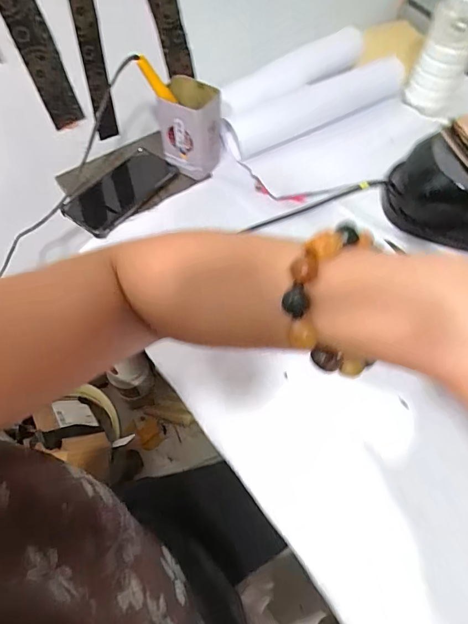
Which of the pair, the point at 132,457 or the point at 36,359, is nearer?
the point at 36,359

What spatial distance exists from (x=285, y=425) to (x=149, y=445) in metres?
0.77

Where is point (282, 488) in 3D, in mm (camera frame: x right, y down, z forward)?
(53, 194, 448)

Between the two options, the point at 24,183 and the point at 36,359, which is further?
the point at 24,183

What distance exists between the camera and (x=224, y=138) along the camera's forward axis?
61.2 centimetres

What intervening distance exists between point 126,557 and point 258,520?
0.36 meters

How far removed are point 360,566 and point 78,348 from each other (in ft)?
1.15

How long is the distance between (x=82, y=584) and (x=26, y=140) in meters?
0.55

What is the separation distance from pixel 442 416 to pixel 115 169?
539mm

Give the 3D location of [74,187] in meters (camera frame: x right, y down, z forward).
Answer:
(-0.234, -0.182, 0.599)

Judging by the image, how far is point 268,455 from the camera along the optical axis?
458 millimetres

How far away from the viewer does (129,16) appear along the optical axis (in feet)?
1.91

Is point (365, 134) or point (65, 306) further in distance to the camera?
point (365, 134)

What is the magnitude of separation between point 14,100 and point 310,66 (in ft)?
1.46

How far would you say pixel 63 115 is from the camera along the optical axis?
581 millimetres

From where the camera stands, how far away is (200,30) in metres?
0.60

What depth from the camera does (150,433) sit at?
1.15m

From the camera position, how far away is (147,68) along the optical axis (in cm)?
50.5

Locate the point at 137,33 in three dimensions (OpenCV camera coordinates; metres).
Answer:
(-0.149, -0.431, 0.632)

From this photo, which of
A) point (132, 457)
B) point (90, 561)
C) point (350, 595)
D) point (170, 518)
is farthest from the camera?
point (132, 457)

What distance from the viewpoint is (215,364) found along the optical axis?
469 mm

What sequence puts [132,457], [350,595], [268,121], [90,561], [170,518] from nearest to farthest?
1. [90,561]
2. [350,595]
3. [170,518]
4. [268,121]
5. [132,457]

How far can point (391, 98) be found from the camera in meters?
0.69
